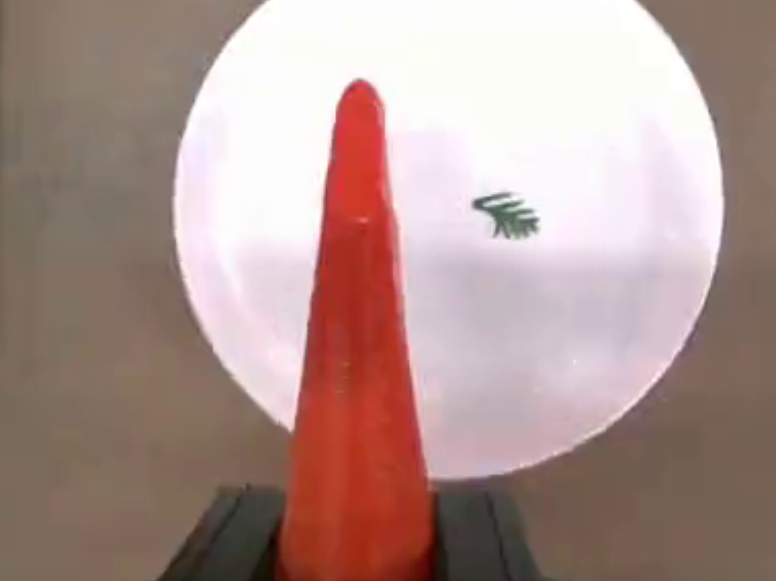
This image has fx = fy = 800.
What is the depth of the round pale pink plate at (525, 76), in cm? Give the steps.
Real span ≈ 18.2 cm
Edges: (194, 111), (710, 285)
Apparent span = √((710 - 194)² + (285 - 111)²) = 545 px
Depth = focal length × real span / apparent span = 800 × 18.2 / 545 = 26.7 cm
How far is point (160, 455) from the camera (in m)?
0.29
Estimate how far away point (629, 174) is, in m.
0.28
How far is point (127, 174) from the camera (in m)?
0.27
